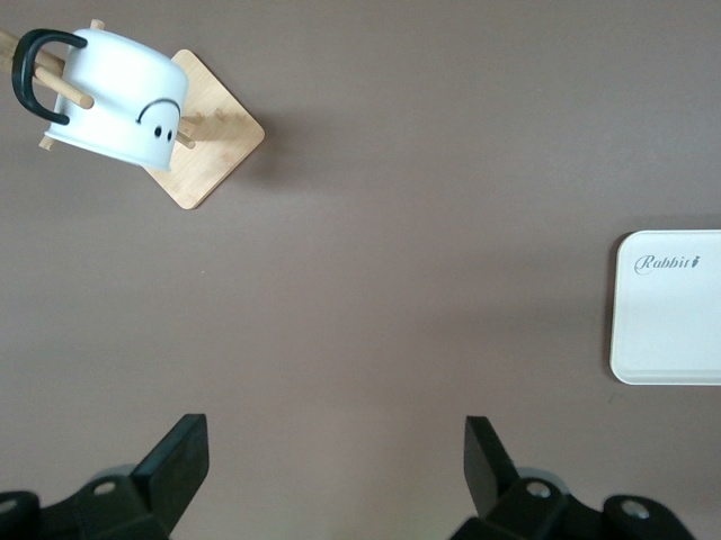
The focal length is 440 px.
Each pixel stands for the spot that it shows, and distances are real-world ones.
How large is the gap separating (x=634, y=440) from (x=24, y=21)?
1.06 meters

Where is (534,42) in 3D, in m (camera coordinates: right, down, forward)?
(0.227, -0.311, 0.578)

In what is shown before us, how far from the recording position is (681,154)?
58.7 cm

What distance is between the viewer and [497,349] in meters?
0.63

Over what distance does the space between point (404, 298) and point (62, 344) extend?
528 mm

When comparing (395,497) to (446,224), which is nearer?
(446,224)

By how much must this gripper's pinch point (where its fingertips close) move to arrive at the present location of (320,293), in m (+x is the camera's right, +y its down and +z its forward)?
(-0.053, -0.036, 0.471)

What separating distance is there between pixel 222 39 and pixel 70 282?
42.1 cm

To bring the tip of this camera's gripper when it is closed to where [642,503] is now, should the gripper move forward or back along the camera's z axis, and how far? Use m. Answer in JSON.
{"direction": "back", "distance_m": 0.069}

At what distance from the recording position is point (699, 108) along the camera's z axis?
0.58m

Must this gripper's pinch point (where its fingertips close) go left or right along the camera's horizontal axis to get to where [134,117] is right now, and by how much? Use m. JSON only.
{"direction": "left", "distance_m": 0.167}

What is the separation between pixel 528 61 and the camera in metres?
0.58

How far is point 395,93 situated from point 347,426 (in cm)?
48.7

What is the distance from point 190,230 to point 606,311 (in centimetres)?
60.9

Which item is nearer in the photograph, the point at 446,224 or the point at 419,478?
the point at 446,224

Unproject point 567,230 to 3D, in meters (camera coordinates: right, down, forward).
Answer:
(0.284, -0.063, 0.607)

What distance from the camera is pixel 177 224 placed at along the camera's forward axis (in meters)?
0.63

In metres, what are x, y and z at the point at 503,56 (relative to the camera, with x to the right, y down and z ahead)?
(0.186, -0.293, 0.582)

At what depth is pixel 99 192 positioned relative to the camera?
0.63m

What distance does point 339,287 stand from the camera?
63.3 centimetres

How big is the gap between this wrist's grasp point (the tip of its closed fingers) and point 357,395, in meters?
0.50

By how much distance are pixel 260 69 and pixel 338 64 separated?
0.354 feet

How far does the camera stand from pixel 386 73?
1.943 feet

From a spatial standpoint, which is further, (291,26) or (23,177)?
(23,177)

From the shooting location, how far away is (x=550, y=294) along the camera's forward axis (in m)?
0.62
